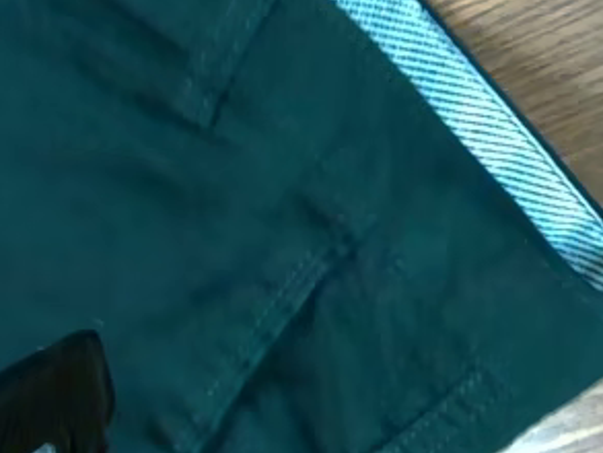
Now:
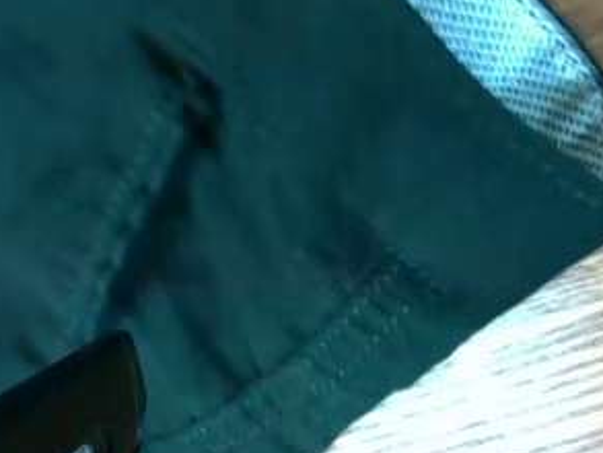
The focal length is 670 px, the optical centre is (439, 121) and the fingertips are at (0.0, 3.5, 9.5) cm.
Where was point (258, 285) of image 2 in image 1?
[362, 386]
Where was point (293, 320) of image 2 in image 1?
[387, 414]
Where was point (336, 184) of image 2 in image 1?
[441, 312]
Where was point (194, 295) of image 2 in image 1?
[301, 395]
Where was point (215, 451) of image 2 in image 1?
out of view
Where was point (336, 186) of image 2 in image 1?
[441, 313]
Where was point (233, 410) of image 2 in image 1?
out of view
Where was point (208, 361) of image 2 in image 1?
[307, 449]
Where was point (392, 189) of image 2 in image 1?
[484, 317]
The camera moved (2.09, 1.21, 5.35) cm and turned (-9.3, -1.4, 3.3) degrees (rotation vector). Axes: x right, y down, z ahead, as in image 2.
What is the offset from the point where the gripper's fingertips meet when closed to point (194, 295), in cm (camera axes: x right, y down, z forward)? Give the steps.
Same point in image 1: (301, 395)
Lens distortion: small
Without the rotation = (301, 395) rotated by (9.3, 1.4, -3.3) degrees = (337, 281)
Shift in x = 337 − 194 = 143 px
Pixels from centre = 337 − 439 = -102 px
Depth = (focal length × move right − pixels from centre × move ahead) / shift = (670 × 2.09 − (-102) × 5.35) / 143 = (1400.3 − (-545.7)) / 143 = 1946 / 143 = 13.6 cm
Right of the camera = (x − centre x) × depth / focal length = (194 − 439) × 13.6 / 670 = -5.0 cm
Down from the camera = (y − centre y) × depth / focal length = (295 − 121) × 13.6 / 670 = 3.5 cm
From the fingertips = (right, down, depth) − fingertips = (-5.0, 3.5, 13.6) − (0.0, 3.5, 9.5) = (-5.0, 0.0, 4.1) cm
Between the fingers? no
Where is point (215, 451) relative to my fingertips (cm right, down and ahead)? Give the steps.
Same point in image 1: out of view, so can't triangulate
Estimated depth ≈ 16.0 cm
Right of the camera = (x − centre x) × depth / focal length = (215 − 439) × 16.0 / 670 = -5.3 cm
Down from the camera = (y − centre y) × depth / focal length = (451 − 121) × 16.0 / 670 = 7.9 cm
From the fingertips = (right, down, depth) − fingertips = (-5.3, 7.9, 16.0) − (0.0, 3.5, 9.5) = (-5.3, 4.4, 6.5) cm
Between the fingers? no
